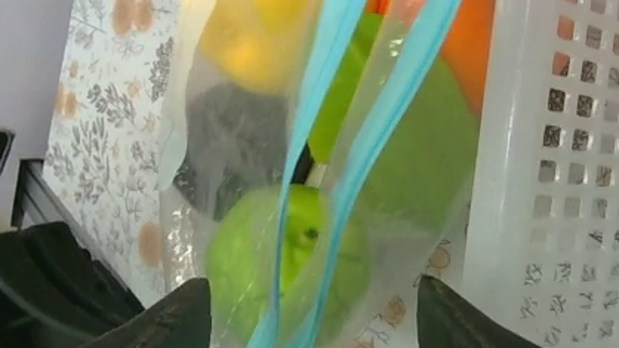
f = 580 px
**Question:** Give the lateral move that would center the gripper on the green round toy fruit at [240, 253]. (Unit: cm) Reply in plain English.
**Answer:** Should be 2.7 cm left.

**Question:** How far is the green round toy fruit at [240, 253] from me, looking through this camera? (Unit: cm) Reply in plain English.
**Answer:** Roughly 20.7 cm from the viewpoint.

